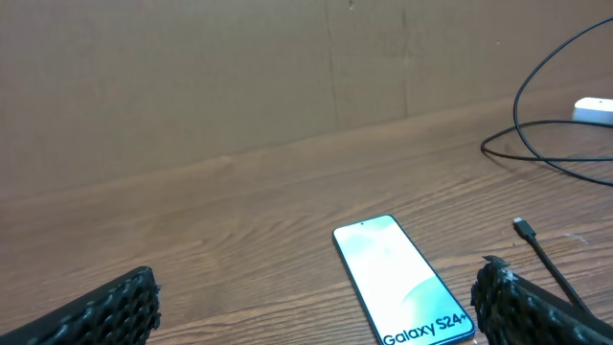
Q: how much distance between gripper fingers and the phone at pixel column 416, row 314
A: approx. 0.199 m
